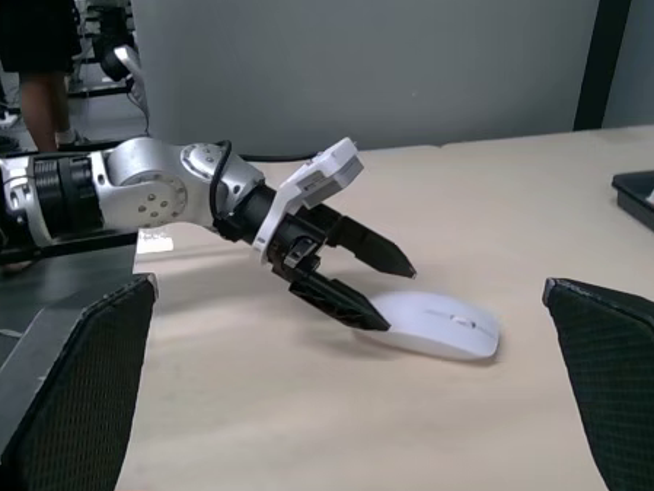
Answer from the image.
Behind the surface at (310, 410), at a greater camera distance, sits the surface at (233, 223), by 5.8 cm.
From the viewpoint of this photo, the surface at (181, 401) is 37.0 cm away.
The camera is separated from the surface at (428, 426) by 35.9 cm.
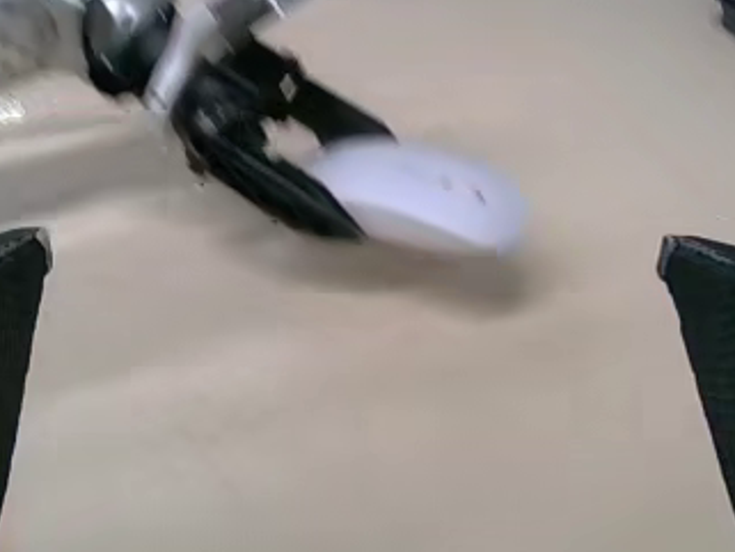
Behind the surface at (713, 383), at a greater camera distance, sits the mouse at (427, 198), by 29.7 cm.
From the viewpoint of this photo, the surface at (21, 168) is 45.8 cm away.
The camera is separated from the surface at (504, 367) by 37.0 cm.
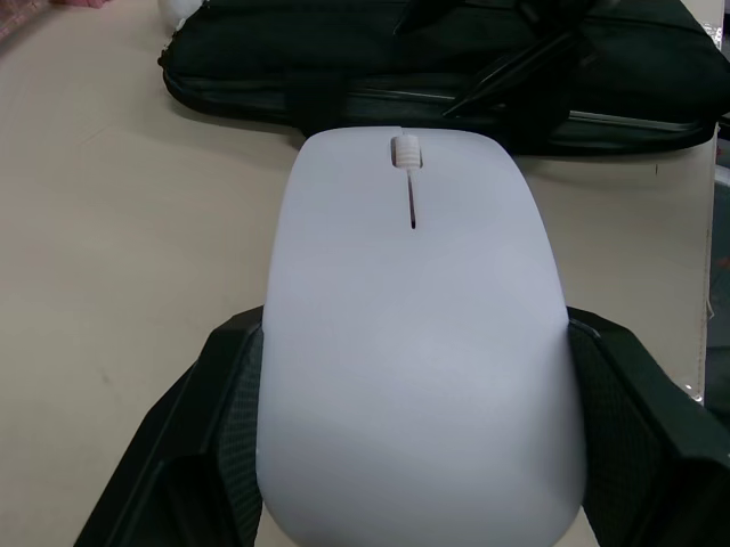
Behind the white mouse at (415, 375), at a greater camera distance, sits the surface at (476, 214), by 2.2 cm.
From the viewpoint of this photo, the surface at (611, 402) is 6.7 cm away.
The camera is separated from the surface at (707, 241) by 22.3 cm.
